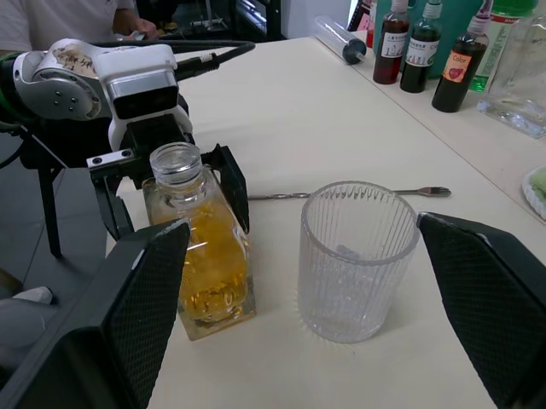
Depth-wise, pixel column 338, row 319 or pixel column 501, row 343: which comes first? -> pixel column 501, row 343
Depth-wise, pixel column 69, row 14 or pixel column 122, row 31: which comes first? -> pixel column 69, row 14
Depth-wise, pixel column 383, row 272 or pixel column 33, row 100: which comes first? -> pixel column 383, row 272
